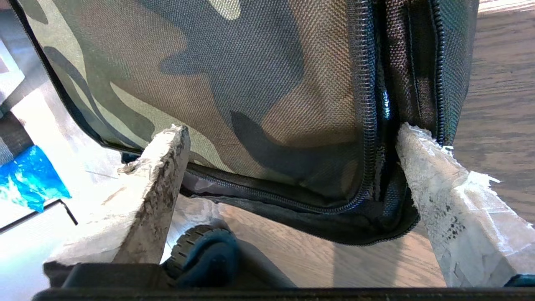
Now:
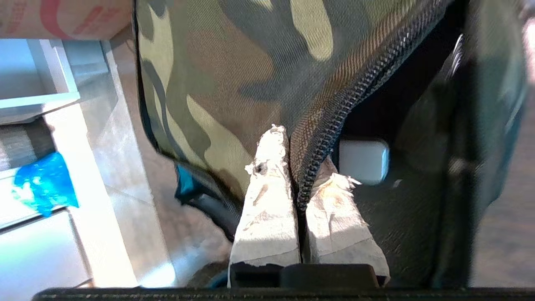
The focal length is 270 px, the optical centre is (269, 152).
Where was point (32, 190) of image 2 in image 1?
[18, 187]
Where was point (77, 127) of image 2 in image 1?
[44, 115]
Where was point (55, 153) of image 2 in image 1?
[33, 146]
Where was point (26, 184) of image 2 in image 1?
[10, 182]
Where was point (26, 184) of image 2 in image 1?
[11, 182]
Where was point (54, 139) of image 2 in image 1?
[27, 132]
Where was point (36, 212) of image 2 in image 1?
[29, 209]
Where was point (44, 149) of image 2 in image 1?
[19, 144]
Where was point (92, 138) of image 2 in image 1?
[61, 124]
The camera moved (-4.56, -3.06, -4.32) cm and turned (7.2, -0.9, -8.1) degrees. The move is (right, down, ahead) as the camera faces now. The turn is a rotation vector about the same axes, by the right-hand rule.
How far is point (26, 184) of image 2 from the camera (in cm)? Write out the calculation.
In image 1: (10, 182)
Lens distortion: small
With the camera's turn undone = (10, 182) rotated by (-7.2, 0.9, 8.1) degrees = (11, 179)
Parallax in x = 11 − 26 = -15 px
Pixels from centre = 11 − 269 = -258 px
Depth = (focal length × move right − pixels from centre × move ahead) / parallax = (270 × (-4.56) − (-258) × (-4.32)) / (-15) = (-1231.2 − 1114.56) / (-15) = -2345.76 / (-15) = 156.4 cm
